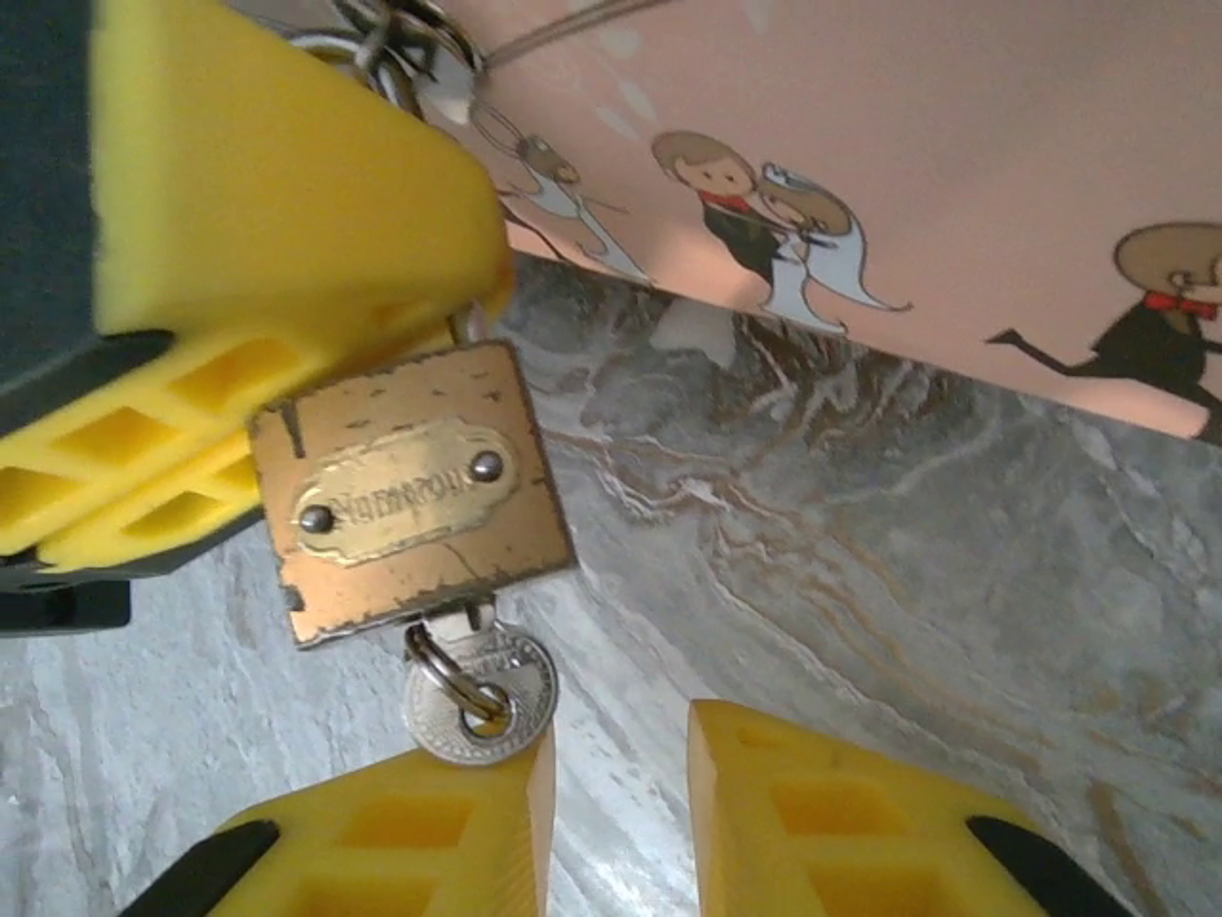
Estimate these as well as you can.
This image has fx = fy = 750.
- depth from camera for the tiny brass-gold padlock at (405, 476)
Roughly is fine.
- 0.07 m
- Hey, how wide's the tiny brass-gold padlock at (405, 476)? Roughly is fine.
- 0.03 m
